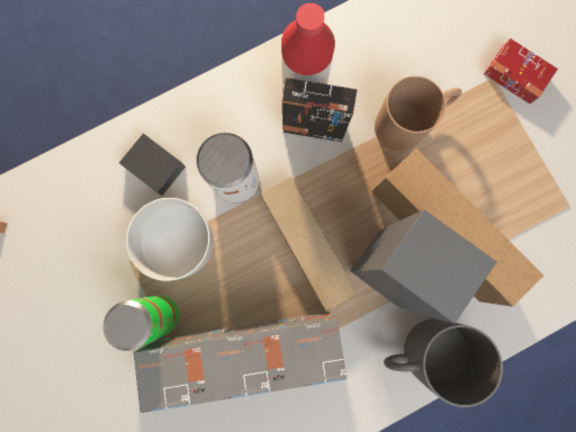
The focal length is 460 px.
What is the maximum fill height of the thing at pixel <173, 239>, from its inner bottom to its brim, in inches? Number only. 1.9
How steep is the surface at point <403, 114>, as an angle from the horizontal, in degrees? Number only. 0
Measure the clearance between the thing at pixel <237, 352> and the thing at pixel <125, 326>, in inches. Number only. 0.2
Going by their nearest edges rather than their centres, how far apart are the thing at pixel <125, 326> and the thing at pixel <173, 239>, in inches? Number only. 0.9
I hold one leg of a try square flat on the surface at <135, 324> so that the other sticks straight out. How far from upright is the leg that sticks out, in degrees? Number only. 0
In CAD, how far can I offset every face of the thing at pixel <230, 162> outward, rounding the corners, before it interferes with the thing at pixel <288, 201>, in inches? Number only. 0.4
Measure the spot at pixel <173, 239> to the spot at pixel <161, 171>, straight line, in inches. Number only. 3.7
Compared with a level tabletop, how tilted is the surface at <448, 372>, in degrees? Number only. 0
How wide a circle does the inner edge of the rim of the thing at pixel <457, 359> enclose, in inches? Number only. 3.4
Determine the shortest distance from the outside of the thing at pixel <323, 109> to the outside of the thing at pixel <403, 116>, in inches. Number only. 1.6
